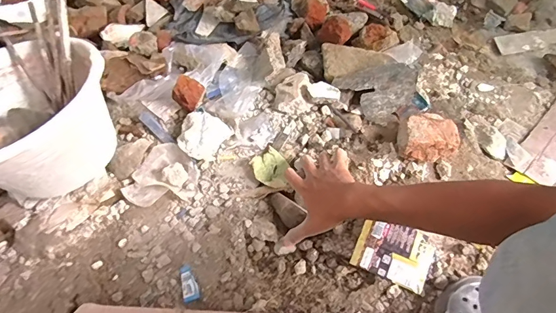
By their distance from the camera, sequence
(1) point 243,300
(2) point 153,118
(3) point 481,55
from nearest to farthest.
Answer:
1. (1) point 243,300
2. (2) point 153,118
3. (3) point 481,55

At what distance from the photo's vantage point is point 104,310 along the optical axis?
563 mm

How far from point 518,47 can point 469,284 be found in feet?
1.941

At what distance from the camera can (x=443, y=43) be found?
2.719 feet

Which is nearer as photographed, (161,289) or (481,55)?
(161,289)

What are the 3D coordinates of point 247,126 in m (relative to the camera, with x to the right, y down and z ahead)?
(-0.054, -0.059, 0.721)

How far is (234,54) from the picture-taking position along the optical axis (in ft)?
2.629

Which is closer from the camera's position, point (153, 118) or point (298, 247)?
point (298, 247)

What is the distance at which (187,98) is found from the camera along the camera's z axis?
694mm

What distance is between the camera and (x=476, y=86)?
74.8cm

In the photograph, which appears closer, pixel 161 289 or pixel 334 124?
pixel 161 289

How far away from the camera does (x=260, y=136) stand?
0.713 meters

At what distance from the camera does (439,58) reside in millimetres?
796

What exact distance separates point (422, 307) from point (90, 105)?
0.591 metres

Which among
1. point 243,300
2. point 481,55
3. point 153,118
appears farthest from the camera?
point 481,55

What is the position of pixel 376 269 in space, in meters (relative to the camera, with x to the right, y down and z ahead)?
(0.154, 0.171, 0.570)

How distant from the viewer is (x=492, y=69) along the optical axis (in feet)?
2.556

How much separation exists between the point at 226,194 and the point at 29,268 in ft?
0.986

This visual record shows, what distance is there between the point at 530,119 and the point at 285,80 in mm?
513

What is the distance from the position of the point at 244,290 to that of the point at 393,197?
0.911 ft

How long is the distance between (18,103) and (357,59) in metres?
0.601

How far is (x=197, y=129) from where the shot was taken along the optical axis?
668 mm

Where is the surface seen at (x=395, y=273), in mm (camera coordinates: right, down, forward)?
(183, 177, 567)
